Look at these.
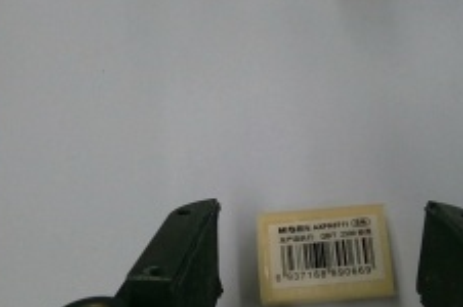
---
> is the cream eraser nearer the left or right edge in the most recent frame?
right
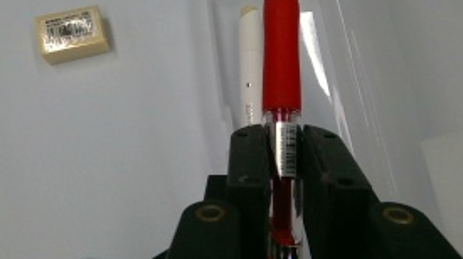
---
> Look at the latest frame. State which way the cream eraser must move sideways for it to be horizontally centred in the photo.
right
